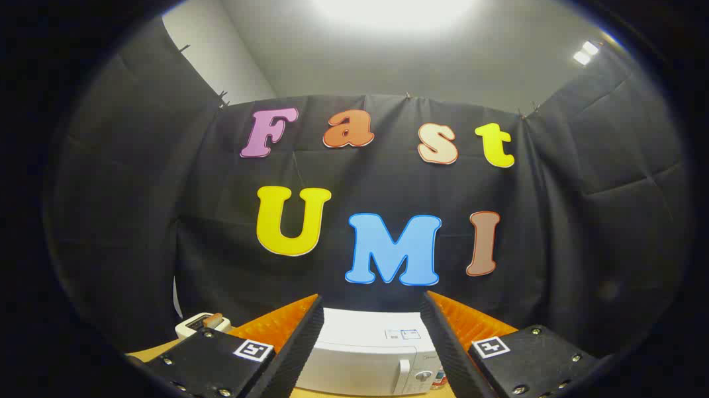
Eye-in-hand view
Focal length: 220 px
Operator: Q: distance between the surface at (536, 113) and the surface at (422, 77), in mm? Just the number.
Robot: 1217
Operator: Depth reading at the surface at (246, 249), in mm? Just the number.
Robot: 722
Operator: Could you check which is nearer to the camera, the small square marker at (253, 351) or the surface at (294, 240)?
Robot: small square marker at (253, 351)
